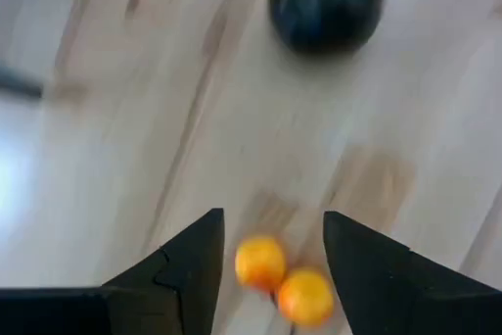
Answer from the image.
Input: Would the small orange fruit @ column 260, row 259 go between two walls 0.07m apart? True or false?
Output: True.
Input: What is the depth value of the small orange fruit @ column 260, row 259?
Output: 0.179m.
